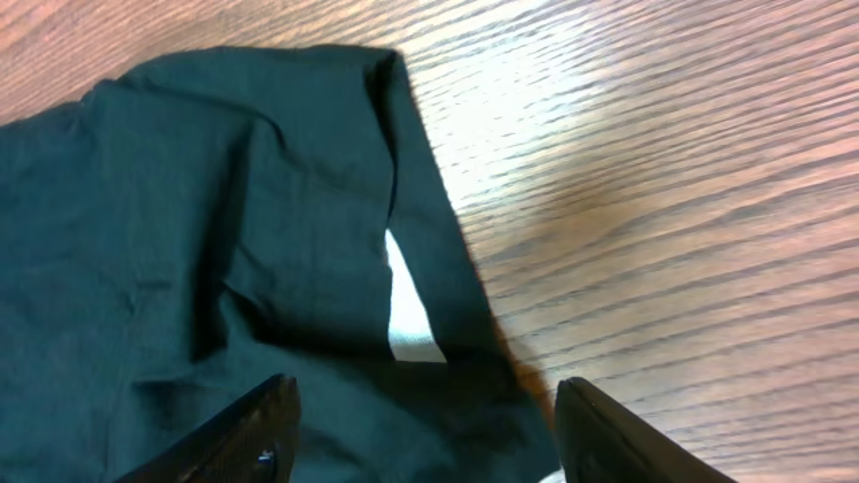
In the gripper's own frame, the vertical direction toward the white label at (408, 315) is down.
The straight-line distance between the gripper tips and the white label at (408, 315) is 0.112 m.
